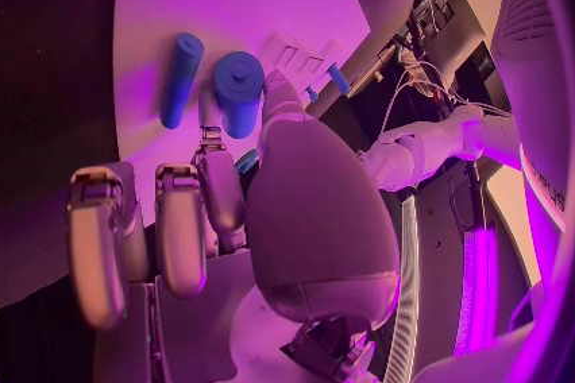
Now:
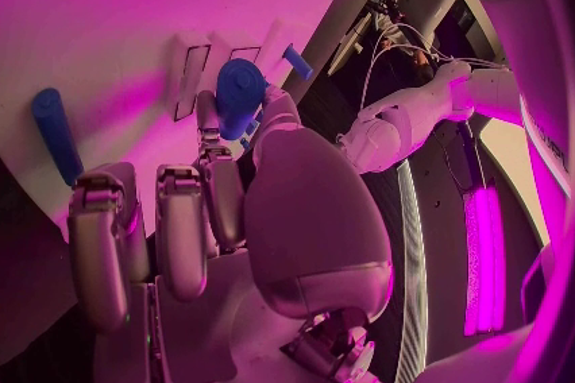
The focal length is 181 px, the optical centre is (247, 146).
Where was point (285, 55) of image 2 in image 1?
[329, 71]
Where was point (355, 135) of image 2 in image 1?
[375, 154]
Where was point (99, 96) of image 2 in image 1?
[213, 59]
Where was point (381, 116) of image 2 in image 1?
[399, 141]
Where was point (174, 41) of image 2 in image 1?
[273, 36]
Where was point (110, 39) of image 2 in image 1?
[240, 17]
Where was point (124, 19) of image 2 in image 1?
[255, 7]
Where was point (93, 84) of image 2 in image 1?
[215, 47]
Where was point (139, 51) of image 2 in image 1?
[251, 35]
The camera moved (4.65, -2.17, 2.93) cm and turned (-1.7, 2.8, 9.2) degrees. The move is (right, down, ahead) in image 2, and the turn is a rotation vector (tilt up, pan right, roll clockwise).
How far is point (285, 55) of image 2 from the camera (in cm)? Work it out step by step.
Same point in image 1: (329, 71)
Lens distortion: too large to triangulate
Estimated depth ≈ 22.7 cm
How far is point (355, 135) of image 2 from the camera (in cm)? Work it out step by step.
Same point in image 1: (375, 154)
Lens distortion: too large to triangulate
Estimated depth ≈ 31.4 cm
